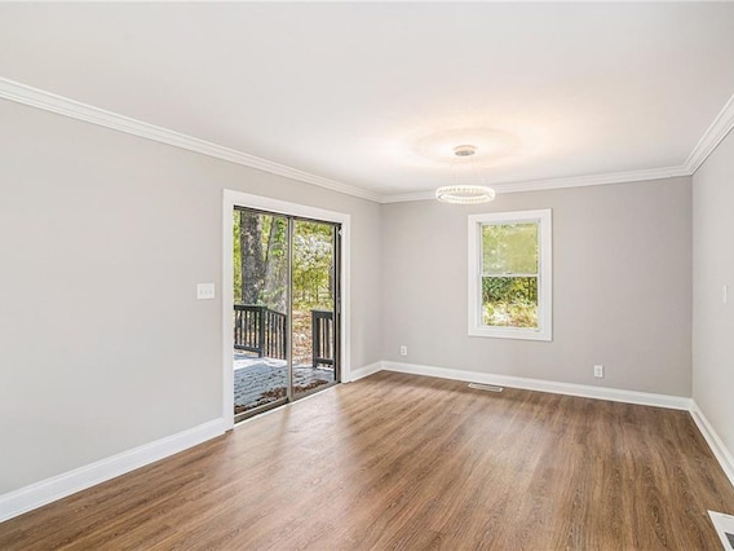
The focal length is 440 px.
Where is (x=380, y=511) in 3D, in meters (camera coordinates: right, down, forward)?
(0.08, 1.40, 2.64)

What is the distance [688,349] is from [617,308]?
2.43ft

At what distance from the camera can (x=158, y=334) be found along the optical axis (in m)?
3.36

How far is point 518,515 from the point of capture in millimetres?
2619

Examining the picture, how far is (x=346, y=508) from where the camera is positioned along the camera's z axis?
2654 millimetres

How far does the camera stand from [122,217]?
311 cm

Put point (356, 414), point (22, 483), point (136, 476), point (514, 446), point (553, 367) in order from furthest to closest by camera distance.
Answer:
point (553, 367), point (356, 414), point (514, 446), point (136, 476), point (22, 483)

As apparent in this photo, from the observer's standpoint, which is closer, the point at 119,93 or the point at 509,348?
the point at 119,93

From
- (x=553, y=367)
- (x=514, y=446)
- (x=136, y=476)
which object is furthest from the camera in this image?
(x=553, y=367)

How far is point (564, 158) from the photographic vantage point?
4205mm

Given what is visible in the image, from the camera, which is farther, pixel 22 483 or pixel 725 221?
pixel 725 221

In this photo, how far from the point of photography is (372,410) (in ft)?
14.8

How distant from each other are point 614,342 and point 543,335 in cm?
72

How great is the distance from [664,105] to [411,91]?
1.67 m

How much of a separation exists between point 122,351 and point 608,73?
3503 mm

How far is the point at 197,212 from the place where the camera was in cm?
366

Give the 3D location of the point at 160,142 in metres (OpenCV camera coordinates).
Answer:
(-1.58, -1.01, 3.36)

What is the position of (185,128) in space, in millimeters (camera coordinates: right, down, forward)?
(-1362, -1099, 3297)

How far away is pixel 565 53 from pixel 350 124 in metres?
1.50

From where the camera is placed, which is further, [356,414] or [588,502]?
[356,414]

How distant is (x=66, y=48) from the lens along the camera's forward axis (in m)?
2.11

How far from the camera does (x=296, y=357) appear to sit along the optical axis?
4.88m

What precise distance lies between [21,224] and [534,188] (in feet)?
16.1
